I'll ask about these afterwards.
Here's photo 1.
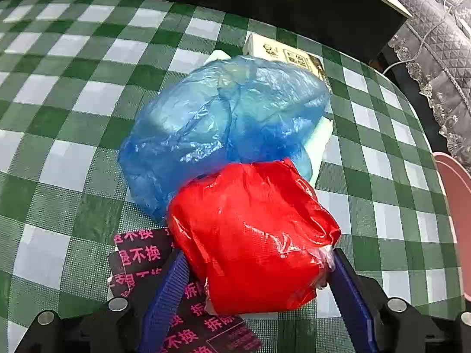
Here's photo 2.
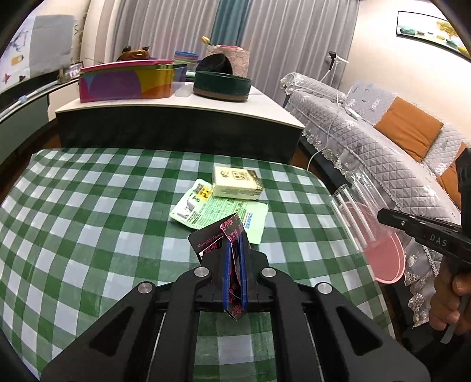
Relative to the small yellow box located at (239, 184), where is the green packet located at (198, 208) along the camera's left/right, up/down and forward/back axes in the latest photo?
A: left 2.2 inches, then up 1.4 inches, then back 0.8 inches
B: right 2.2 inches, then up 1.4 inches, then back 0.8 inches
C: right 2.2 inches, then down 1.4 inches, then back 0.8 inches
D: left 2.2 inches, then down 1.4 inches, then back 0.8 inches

D

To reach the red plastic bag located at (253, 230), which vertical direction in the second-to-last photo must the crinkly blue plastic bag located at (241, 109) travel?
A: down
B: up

A

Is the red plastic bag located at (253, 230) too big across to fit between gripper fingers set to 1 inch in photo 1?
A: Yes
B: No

A

